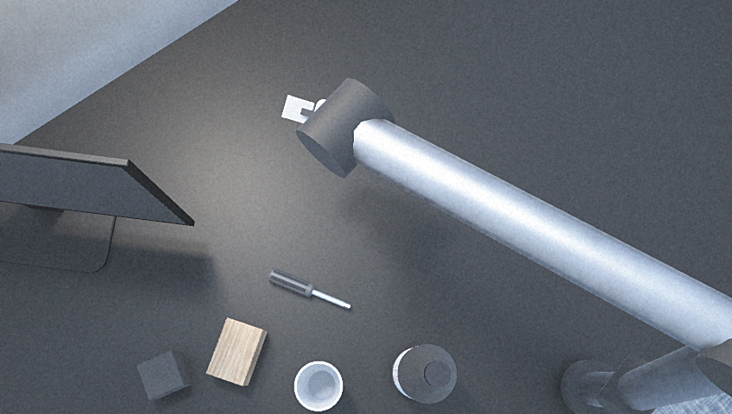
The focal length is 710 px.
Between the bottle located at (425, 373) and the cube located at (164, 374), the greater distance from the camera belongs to the cube.
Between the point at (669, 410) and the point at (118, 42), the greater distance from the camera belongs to the point at (669, 410).
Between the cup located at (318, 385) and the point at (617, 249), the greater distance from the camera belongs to the cup located at (318, 385).
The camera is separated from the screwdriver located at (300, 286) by 112 cm.
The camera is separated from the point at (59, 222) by 114 cm.
